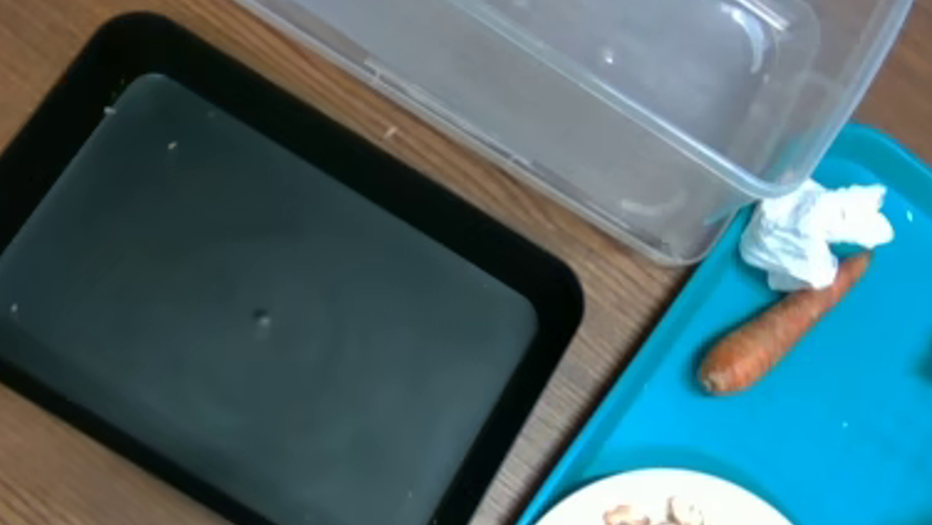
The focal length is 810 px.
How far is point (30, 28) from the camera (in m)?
0.410
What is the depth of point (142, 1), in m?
0.420
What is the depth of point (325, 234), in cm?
41.1
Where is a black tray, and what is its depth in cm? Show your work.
Pixel: (199, 271)
Opposite edges: (5, 153), (501, 453)
Apparent size = √((501 - 5)² + (453 - 153)²) = 580 px
Real size ≈ 27.5 cm
Distance = focal length · real size / apparent size = 810 · 27.5 / 580 = 38.4 cm
